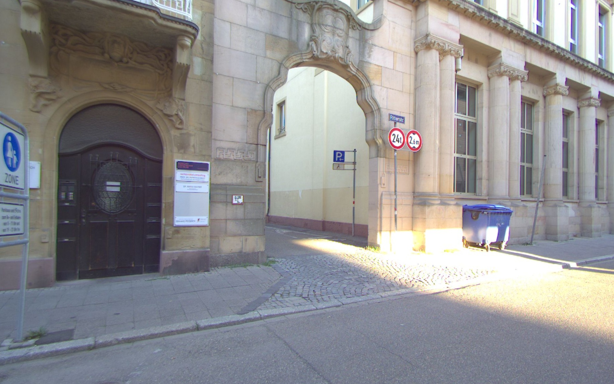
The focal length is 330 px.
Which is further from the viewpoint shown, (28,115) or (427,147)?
(427,147)

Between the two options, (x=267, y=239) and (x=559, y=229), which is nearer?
(x=267, y=239)

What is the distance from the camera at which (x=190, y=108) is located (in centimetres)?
635

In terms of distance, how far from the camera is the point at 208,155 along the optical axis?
6923mm

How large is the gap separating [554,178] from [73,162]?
1571 cm

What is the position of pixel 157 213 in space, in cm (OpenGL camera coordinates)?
(-282, -39, -629)

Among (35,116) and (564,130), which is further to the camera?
(564,130)

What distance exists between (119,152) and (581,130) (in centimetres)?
1799

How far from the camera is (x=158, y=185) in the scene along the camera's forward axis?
6256mm

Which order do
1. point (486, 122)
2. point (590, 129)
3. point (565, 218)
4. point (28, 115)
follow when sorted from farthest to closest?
1. point (590, 129)
2. point (565, 218)
3. point (486, 122)
4. point (28, 115)

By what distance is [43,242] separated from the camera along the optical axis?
5273mm

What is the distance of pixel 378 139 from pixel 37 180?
751 centimetres

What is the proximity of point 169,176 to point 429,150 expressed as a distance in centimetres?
696

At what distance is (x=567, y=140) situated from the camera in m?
14.9

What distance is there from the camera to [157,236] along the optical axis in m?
6.30

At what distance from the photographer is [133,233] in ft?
20.3

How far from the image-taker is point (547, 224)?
13.0 m

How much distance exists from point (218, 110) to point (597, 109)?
18.7 m

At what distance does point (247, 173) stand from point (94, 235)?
9.94 feet

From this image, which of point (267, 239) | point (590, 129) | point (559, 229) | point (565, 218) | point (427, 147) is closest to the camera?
point (427, 147)

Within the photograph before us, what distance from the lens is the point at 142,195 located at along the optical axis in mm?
6219

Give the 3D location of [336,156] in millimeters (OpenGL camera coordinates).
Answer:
(1075, 1245, -11902)

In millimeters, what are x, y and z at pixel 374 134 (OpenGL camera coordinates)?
(1880, 1520, -9145)
